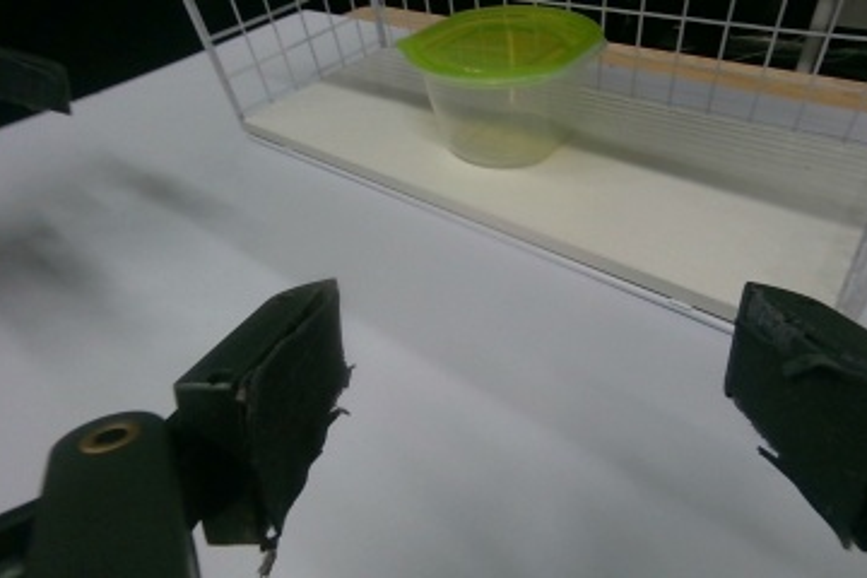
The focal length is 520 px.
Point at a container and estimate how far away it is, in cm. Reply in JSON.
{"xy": [504, 83], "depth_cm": 25.1}
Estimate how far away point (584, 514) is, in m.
0.178
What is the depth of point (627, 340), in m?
0.228
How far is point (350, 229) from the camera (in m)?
0.302
